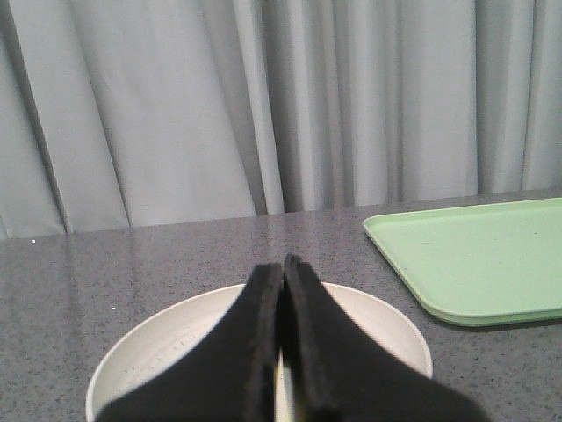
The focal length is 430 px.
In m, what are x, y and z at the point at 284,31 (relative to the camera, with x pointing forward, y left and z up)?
(0.615, -0.003, 0.228)

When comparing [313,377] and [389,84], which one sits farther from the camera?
[389,84]

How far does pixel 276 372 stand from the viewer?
87 millimetres

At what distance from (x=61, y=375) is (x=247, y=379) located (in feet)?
1.00

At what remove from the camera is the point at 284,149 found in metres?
0.66

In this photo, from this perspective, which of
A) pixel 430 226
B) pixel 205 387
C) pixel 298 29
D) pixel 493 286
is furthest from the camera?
pixel 298 29

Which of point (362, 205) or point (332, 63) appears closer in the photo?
point (332, 63)

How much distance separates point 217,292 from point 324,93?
38.6 cm

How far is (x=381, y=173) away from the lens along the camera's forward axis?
0.67 metres

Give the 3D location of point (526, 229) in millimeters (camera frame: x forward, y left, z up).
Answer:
(499, -281, -43)

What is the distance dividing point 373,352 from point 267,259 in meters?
0.42

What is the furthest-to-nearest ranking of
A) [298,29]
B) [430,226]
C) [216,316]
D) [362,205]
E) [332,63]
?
1. [362,205]
2. [332,63]
3. [298,29]
4. [430,226]
5. [216,316]

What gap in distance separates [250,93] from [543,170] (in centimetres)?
46.6

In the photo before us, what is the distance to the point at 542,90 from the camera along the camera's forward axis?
63.6cm

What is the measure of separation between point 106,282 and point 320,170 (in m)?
0.34

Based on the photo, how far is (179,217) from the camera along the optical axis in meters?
0.67

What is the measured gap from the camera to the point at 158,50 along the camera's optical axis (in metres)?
0.60

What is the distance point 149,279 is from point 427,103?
0.46 m

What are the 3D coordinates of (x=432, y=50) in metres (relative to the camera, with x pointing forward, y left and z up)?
(0.623, -0.217, 0.202)

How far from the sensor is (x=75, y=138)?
24.24 inches

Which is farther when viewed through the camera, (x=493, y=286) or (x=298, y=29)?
(x=298, y=29)

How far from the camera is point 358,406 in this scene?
2.23 inches

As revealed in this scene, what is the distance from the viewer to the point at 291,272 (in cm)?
11.2
